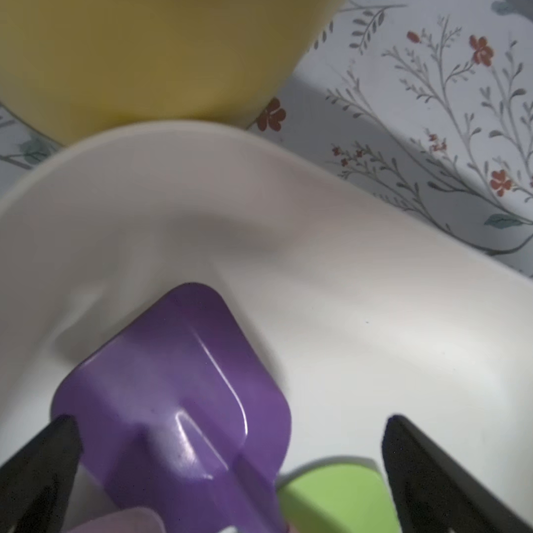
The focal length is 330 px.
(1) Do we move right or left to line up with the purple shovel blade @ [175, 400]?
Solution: The purple shovel blade @ [175, 400]? left.
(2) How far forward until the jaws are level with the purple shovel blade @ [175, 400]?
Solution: 1.1 inches in the pointing direction.
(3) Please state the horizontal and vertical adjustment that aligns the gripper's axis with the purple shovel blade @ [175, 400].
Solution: It's 0.8 inches left and 0.9 inches down in the gripper's frame.
